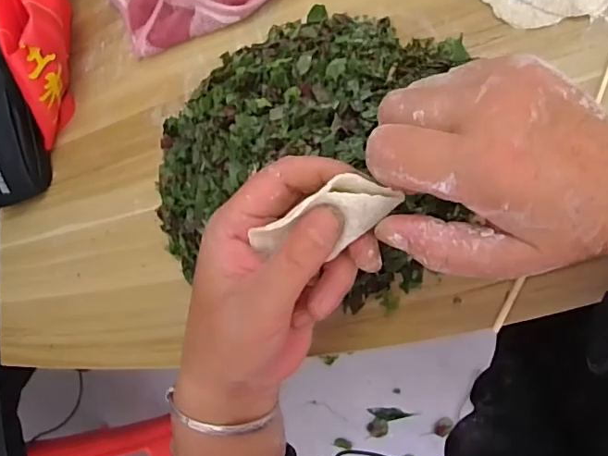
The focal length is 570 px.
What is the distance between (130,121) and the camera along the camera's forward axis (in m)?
0.48

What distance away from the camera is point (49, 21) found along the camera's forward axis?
443 millimetres

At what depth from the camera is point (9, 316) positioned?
535 mm

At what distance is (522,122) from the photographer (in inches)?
7.75

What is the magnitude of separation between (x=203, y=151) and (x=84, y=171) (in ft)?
0.64

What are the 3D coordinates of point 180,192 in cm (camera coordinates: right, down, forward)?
(-8.5, -2.3, 39.0)

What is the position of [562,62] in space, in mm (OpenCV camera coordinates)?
(154, -94, 305)

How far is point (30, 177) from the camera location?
51.0cm

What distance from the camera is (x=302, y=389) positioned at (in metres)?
1.19

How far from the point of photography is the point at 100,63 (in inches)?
20.48

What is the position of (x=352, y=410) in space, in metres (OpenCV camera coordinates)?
(0.092, 0.374, 1.118)

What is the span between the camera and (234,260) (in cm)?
26.4

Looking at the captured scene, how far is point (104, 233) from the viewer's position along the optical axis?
480 mm
